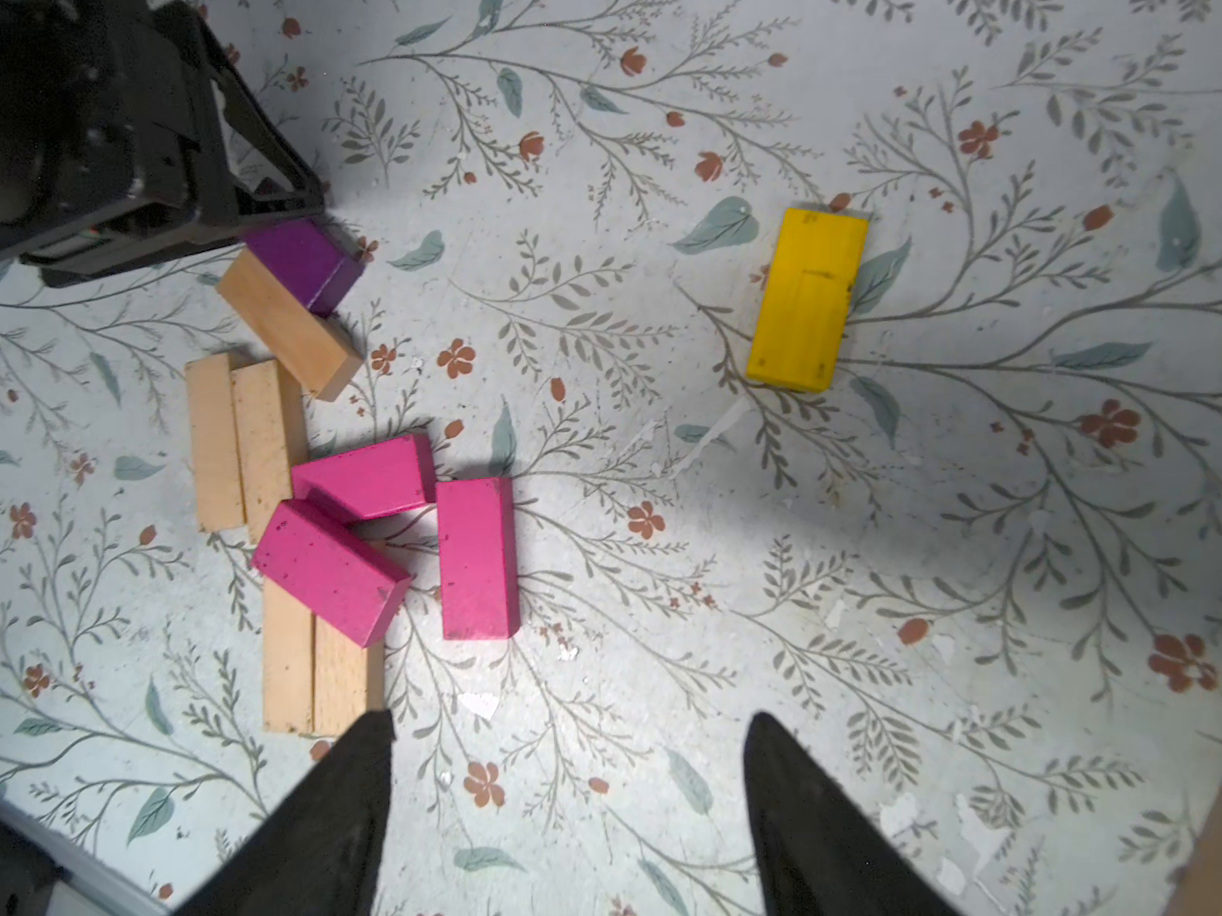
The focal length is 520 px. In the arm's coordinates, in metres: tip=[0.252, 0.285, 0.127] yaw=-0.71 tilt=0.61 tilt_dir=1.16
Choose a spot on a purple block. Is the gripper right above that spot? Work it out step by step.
Purple block: pixel (306, 261)
Where the gripper would land: (632, 617)
Error right in the picture ≈ -0.145 m
Error up in the picture ≈ 0.142 m
Picture right, in the arm's axes = (cos(yaw), sin(yaw)) = (cos(-0.71), sin(-0.71)) = (0.758, -0.652)
Picture up, in the arm's axes = (-sin(yaw), cos(yaw)) = (0.652, 0.758)
Move = error right * picture right + error up * picture up = -0.145 * (0.758, -0.652) + 0.142 * (0.652, 0.758) = (-0.017, 0.202) m
New position = tip + move = (0.252, 0.285) + (-0.017, 0.202) = (0.235, 0.487) m
Length of the move = sqrt((-0.017)^2 + 0.202^2) = 0.203 m
Lined up (within 0.02 m)? 0.203 >= 0.02, so no
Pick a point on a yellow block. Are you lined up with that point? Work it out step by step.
Yellow block: pixel (806, 302)
Where the gripper would land: (632, 617)
Error right in the picture ≈ 0.065 m
Error up in the picture ≈ 0.111 m
Picture right, in the arm's axes = (cos(yaw), sin(yaw)) = (cos(-0.71), sin(-0.71)) = (0.758, -0.652)
Picture up, in the arm's axes = (-sin(yaw), cos(yaw)) = (0.652, 0.758)
Move = error right * picture right + error up * picture up = 0.065 * (0.758, -0.652) + 0.111 * (0.652, 0.758) = (0.122, 0.042) m
New position = tip + move = (0.252, 0.285) + (0.122, 0.042) = (0.374, 0.327) m
Length of the move = sqrt(0.122^2 + 0.042^2) = 0.129 m
Lined up (within 0.02 m)? 0.129 >= 0.02, so no
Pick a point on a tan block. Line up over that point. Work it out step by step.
Tan block: pixel (289, 325)
Where the gripper would land: (632, 617)
Error right in the picture ≈ -0.152 m
Error up in the picture ≈ 0.115 m
Picture right, in the arm's axes = (cos(yaw), sin(yaw)) = (cos(-0.71), sin(-0.71)) = (0.758, -0.652)
Picture up, in the arm's axes = (-sin(yaw), cos(yaw)) = (0.652, 0.758)
Move = error right * picture right + error up * picture up = -0.152 * (0.758, -0.652) + 0.115 * (0.652, 0.758) = (-0.040, 0.186) m
New position = tip + move = (0.252, 0.285) + (-0.040, 0.186) = (0.212, 0.471) m
Length of the move = sqrt((-0.040)^2 + 0.186^2) = 0.190 m
Lined up already (within 0.02 m)? 0.190 >= 0.02, so no
